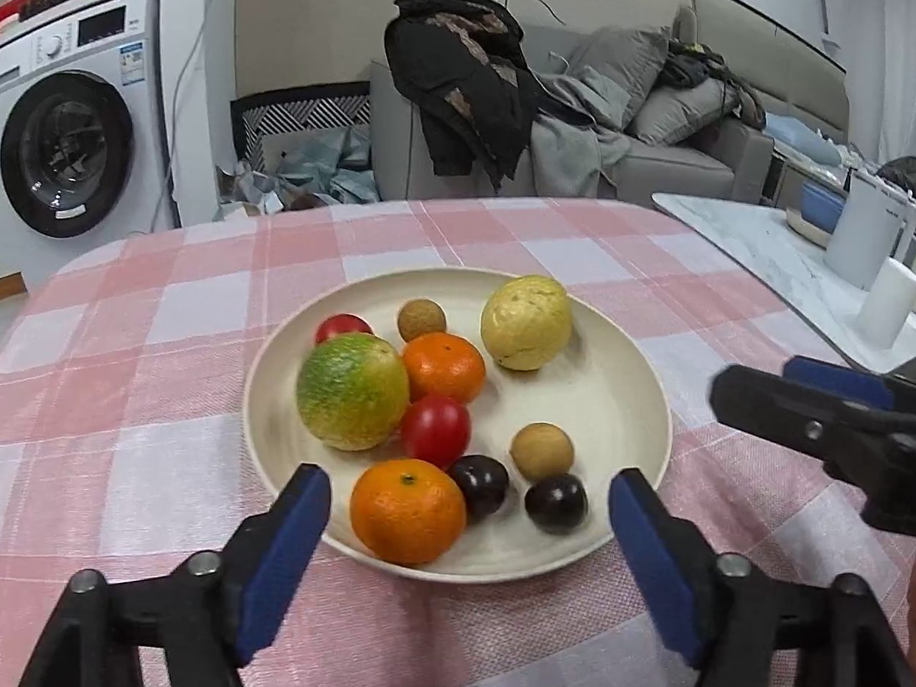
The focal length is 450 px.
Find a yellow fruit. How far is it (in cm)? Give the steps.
Position in the image: (528, 312)
Edges: (526, 276), (526, 370)
Span in pixels = 370 - 276 = 94 px
Physical span ≈ 4.8 cm
Distance = focal length × physical span / span in pixels = 450 × 4.8 / 94 = 23.0 cm
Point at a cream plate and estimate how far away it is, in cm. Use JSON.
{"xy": [601, 392], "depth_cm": 23.5}
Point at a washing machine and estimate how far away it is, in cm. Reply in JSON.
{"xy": [102, 183], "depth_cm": 83.9}
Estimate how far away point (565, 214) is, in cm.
44.8
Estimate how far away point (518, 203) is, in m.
0.460
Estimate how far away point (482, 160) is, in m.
0.956
